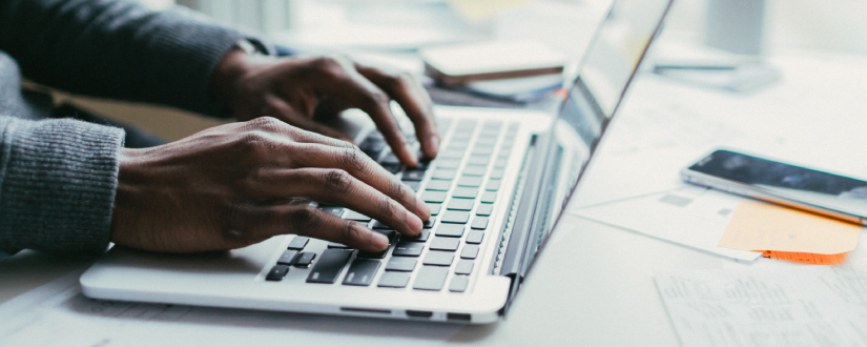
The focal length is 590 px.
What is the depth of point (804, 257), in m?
0.47
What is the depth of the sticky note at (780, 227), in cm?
50.4
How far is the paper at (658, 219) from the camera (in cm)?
55.2
